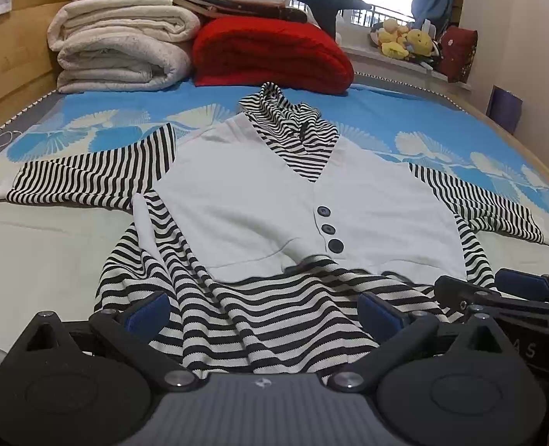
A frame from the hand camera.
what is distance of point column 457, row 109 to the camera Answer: 1221 mm
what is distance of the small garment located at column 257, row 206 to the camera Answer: 410 mm
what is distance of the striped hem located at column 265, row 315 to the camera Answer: 278 mm
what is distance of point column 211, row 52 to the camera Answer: 814 mm
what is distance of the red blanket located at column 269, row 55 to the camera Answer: 844 mm
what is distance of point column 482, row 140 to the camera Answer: 895 mm
